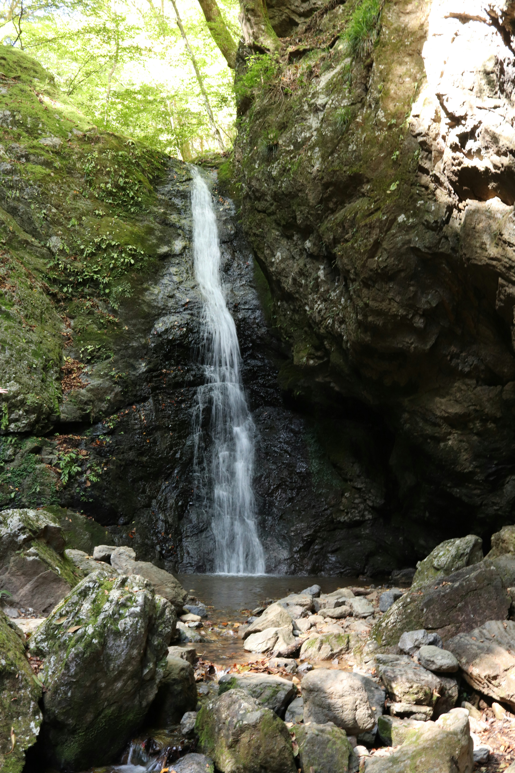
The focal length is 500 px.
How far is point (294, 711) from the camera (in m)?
3.316
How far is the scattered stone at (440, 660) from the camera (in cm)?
353.7
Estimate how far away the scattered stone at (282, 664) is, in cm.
417.2
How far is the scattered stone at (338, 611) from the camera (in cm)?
558.6
